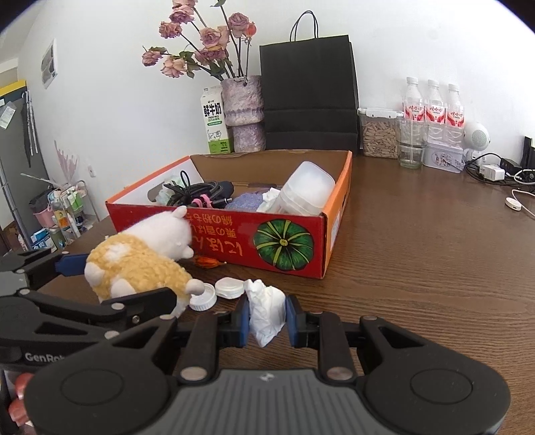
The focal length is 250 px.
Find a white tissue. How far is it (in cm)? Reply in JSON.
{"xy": [266, 301], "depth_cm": 13.6}
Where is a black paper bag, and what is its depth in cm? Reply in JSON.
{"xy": [309, 79], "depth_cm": 53.2}
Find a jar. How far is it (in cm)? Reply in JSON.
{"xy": [378, 122], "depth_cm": 52.4}
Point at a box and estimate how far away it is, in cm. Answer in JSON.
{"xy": [227, 236], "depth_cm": 25.3}
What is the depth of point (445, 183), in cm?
41.1
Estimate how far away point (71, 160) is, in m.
1.380
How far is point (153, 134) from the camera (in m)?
0.970
